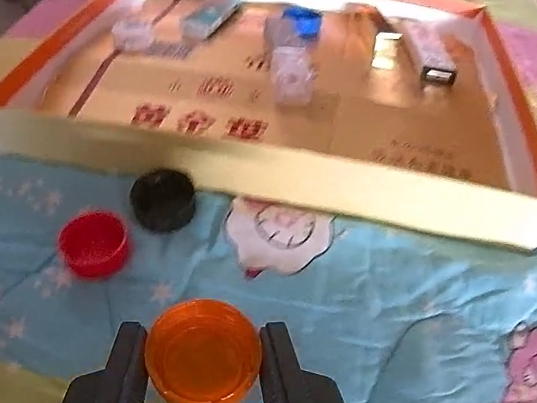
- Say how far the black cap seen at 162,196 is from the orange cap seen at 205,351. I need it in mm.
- 102 millimeters
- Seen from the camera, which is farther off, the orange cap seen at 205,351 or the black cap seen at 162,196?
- The black cap
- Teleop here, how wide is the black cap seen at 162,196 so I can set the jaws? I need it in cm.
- 3.0 centimeters
